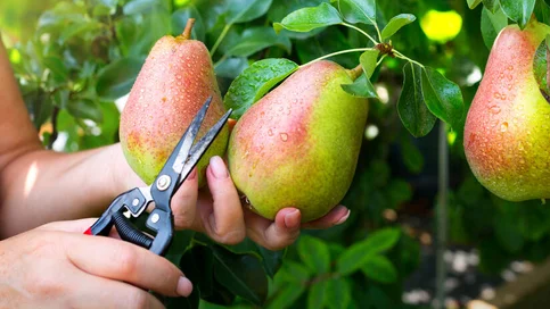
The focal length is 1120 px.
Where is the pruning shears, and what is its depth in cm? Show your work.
Position in the image: (158, 191)
Endpoints: (122, 239), (230, 109)
Size in pixels = √((230 - 122)² + (239 - 109)²) = 169 px
True size ≈ 10.0 cm
Depth = focal length · true size / size in pixels = 1120 · 10.0 / 169 = 66.3 cm
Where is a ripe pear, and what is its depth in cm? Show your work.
Position in the image: (523, 126)
Endpoints: (500, 33), (539, 197)
Size in pixels = √((539 - 500)² + (197 - 33)²) = 169 px
True size ≈ 9.6 cm
Depth = focal length · true size / size in pixels = 1120 · 9.6 / 169 = 63.6 cm
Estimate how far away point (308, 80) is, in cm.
67.3
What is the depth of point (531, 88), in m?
0.635
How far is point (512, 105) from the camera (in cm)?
63.4
